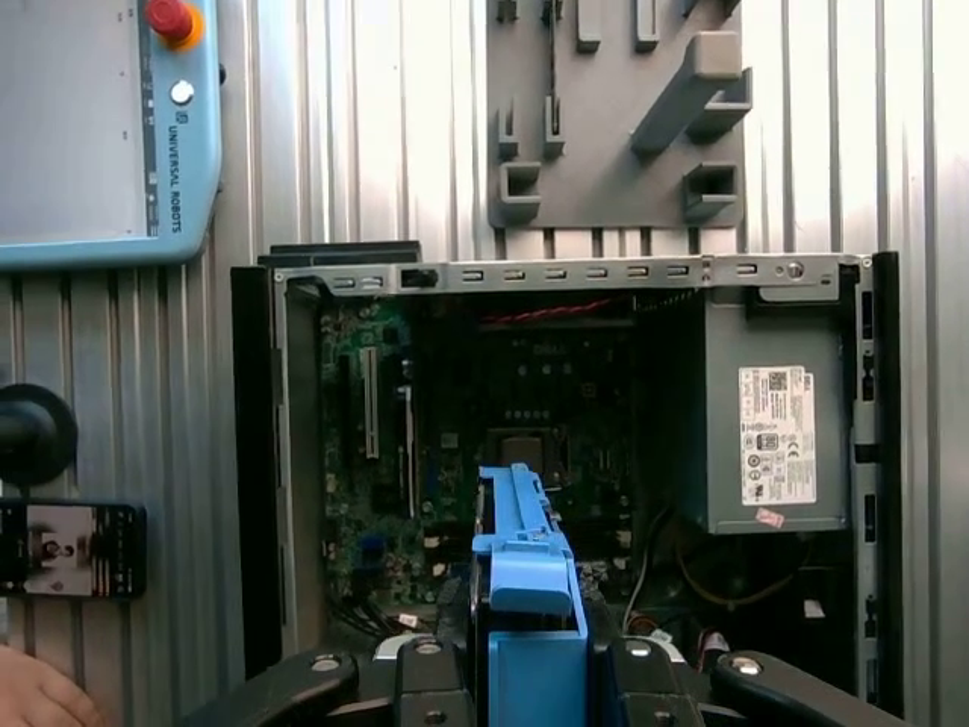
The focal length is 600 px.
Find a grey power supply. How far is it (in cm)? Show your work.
Pixel: (774, 426)
Edge pixels: (751, 531), (754, 305)
Size in pixels = sqrt((754 - 751)**2 + (531 - 305)**2) = 226 px
Actual size ~ 12.7 cm
Depth = focal length * actual size / size in pixels = 600 * 12.7 / 226 = 33.7 cm
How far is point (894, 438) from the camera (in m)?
0.321
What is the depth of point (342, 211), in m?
0.487
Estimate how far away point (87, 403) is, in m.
0.487
